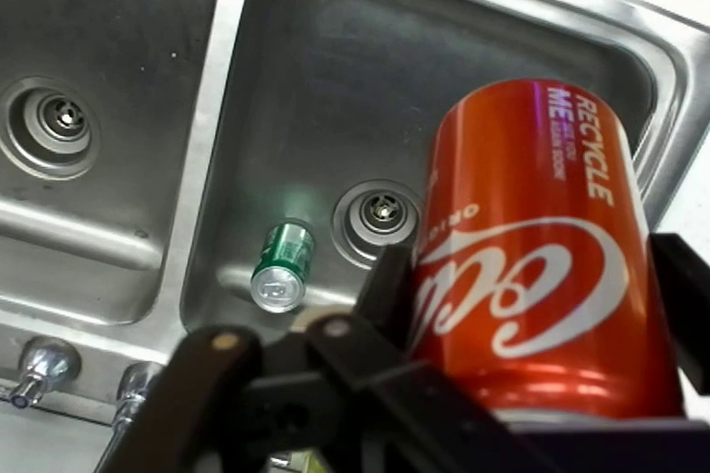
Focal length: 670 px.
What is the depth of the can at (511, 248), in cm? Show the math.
Physical span: about 5.1 cm
Endpoints: (415, 248), (648, 248)
Span in the image = 648 - 415 = 233 px
Distance = focal length * physical span / span in the image = 670 * 5.1 / 233 = 14.7 cm
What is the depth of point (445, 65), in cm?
69.3
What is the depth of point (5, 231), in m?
0.744
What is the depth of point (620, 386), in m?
0.117
